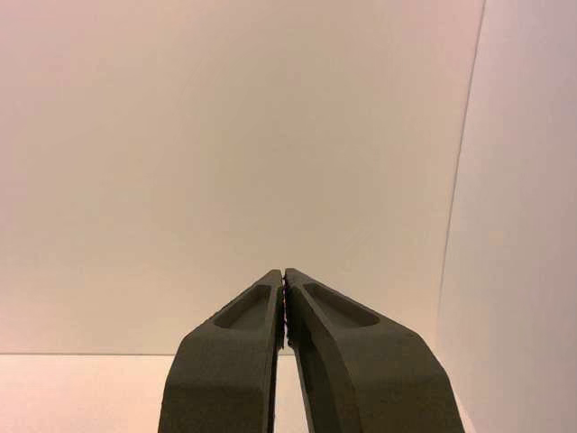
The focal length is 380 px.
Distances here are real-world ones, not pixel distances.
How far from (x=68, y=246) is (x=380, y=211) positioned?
0.37 m

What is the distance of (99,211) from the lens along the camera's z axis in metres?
0.43

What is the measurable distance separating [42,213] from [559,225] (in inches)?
20.26

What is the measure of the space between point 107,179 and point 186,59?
157 millimetres

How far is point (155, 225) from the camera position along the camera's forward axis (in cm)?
43.7

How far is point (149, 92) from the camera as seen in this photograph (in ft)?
1.26

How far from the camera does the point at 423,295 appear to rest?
49.2 centimetres

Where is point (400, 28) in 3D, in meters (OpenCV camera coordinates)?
(0.108, -0.183, 0.381)

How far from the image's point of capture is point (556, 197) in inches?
12.85

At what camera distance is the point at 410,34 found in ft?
1.26

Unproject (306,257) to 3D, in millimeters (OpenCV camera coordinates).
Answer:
(21, 49, 461)

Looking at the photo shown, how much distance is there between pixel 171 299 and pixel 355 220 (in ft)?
0.81

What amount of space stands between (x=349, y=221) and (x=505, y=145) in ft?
0.56

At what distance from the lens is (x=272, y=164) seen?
0.42m

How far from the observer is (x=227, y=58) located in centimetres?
37.8

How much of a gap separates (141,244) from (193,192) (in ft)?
0.30

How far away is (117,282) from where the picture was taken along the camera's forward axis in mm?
460

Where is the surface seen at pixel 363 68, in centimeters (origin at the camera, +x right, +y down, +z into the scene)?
(7.5, -14.9, 39.1)
